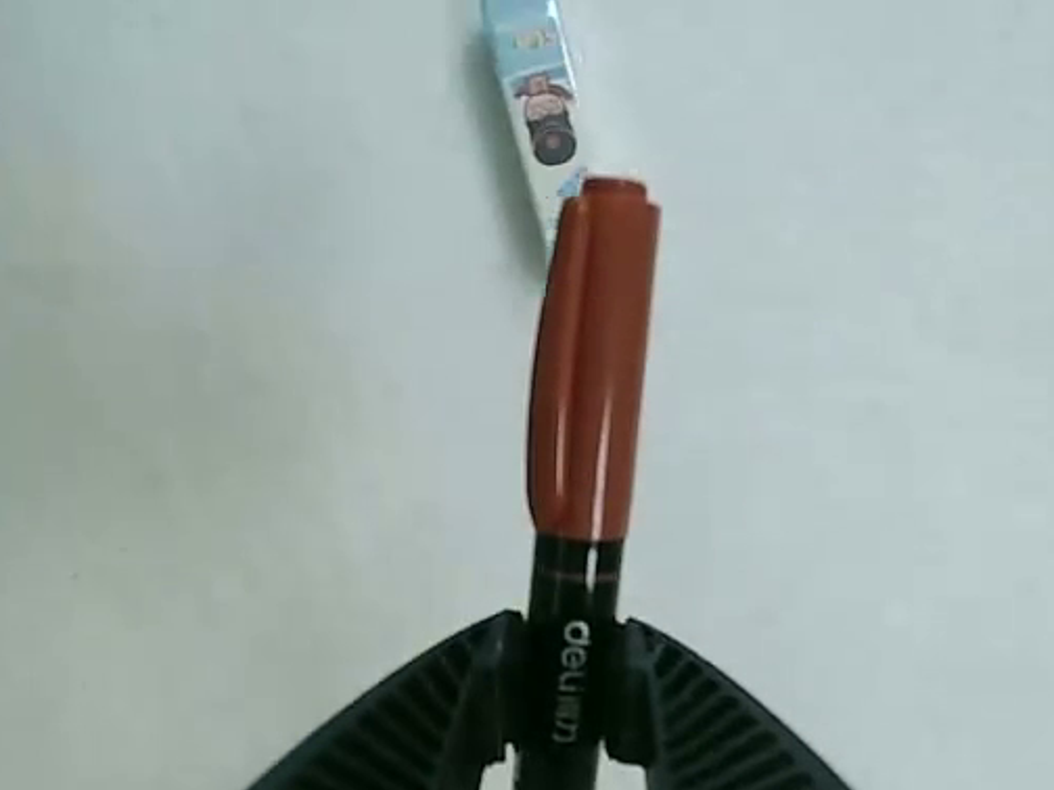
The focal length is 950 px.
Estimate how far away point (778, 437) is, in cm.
22.4
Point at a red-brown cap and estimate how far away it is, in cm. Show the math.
Position in the image: (601, 283)
Edge pixels: (572, 537), (608, 179)
Size in pixels = √((608 − 572)² + (537 − 179)²) = 360 px
Actual size ≈ 4.6 cm
Distance from the camera = focal length × actual size / size in pixels = 950 × 4.6 / 360 = 12.1 cm
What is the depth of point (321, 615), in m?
0.227
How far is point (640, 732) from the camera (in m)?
0.117
